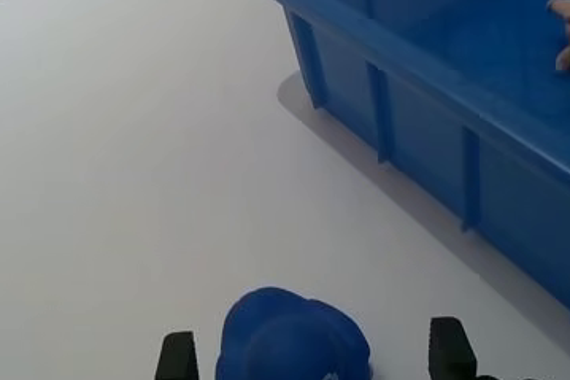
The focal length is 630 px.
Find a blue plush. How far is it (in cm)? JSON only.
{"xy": [292, 379], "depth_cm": 15.4}
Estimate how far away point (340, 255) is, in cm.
21.5
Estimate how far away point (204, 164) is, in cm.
25.9
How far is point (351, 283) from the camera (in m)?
0.207
